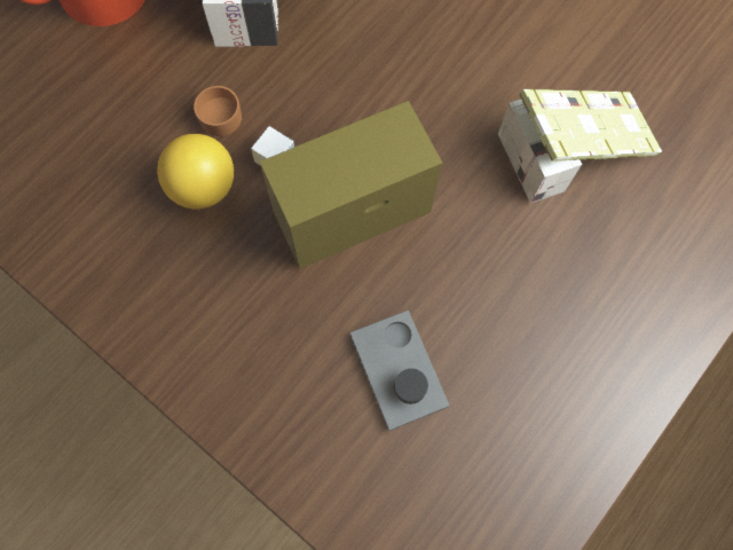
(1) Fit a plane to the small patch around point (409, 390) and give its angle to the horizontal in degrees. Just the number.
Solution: 0
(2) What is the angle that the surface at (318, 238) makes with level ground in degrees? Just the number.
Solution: 90
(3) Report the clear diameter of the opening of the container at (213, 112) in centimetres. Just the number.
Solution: 3.9
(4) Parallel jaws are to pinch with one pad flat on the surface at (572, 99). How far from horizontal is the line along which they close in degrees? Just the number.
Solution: 60
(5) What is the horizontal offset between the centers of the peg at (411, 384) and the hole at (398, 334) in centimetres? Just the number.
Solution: 4.7
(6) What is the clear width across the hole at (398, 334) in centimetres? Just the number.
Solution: 2.4
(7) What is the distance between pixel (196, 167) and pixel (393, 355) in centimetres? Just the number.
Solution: 23.3
